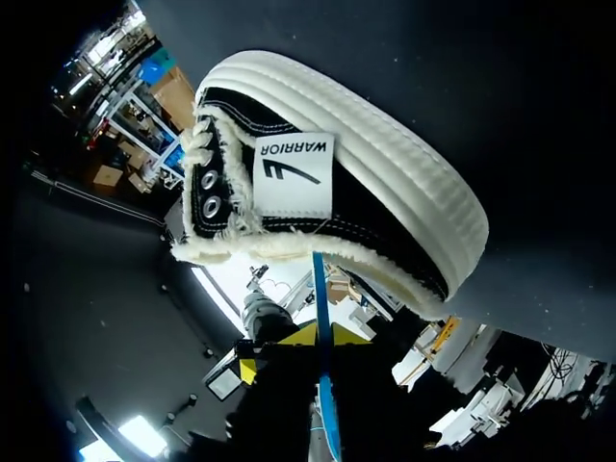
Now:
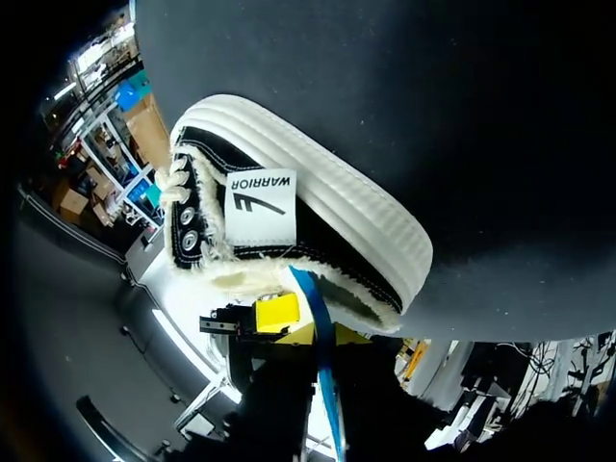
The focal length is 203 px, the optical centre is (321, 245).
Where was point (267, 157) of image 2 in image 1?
[298, 111]
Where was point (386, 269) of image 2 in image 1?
[435, 250]
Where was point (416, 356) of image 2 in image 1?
[446, 329]
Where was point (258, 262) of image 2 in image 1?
[288, 236]
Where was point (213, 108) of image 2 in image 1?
[239, 66]
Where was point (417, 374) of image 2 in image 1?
[445, 347]
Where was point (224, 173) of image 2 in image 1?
[250, 133]
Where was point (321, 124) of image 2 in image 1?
[361, 74]
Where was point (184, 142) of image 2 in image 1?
[206, 104]
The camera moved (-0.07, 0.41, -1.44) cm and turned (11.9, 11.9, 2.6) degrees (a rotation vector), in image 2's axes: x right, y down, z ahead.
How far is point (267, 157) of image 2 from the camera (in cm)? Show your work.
Same point in image 1: (298, 111)
Lens distortion: too large to triangulate
Estimated depth: about 9.7 cm
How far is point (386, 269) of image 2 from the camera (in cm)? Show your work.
Same point in image 1: (435, 250)
Lens distortion: too large to triangulate
Estimated depth: about 9.0 cm
